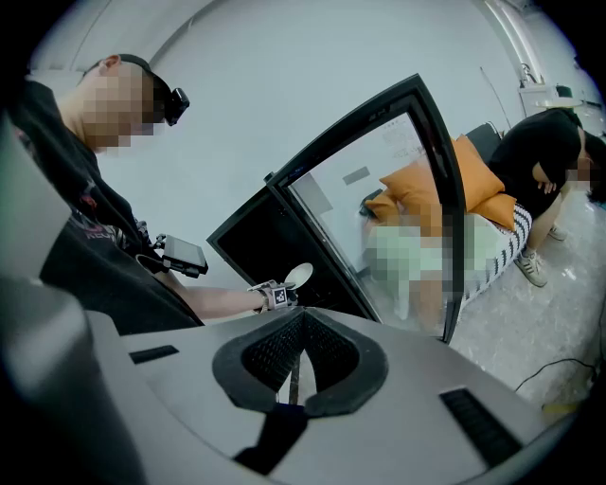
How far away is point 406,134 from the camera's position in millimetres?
175

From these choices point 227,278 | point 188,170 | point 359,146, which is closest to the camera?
point 359,146

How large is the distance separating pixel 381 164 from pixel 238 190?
29.50 inches

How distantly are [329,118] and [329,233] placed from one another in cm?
66.9

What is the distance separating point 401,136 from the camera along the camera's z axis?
0.181m

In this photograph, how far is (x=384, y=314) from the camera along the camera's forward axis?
0.597m

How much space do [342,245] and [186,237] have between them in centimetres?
96.2

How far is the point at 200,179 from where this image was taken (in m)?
0.692

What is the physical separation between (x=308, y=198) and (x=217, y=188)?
659 mm

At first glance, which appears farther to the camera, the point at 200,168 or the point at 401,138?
the point at 200,168

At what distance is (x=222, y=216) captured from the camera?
0.787 meters

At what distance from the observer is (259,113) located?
1.974 feet

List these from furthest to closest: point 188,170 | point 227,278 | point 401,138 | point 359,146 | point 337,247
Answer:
point 227,278
point 188,170
point 337,247
point 359,146
point 401,138

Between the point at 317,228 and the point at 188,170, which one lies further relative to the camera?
the point at 188,170

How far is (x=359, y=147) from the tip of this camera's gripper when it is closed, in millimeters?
271

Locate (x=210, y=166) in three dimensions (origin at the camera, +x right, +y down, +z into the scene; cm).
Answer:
(-54.3, -41.5, 67.8)

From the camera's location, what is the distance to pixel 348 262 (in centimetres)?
46.0

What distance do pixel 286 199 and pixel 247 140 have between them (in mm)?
580

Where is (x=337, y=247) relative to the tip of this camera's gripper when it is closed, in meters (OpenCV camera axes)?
(0.106, -0.026, 0.332)

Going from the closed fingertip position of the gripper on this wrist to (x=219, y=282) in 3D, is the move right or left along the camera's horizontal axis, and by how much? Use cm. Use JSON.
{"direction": "left", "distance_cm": 54.9}

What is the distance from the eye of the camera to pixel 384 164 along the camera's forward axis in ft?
0.759

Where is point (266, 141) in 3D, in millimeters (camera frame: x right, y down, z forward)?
(-210, -520, 665)

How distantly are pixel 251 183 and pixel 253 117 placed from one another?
0.366 meters

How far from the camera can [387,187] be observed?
10.41 inches

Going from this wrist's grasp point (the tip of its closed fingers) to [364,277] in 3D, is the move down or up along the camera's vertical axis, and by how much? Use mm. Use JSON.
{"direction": "down", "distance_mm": 88}

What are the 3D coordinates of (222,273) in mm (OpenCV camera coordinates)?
(-556, 231, 869)

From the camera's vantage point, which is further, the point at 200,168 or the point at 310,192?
the point at 200,168
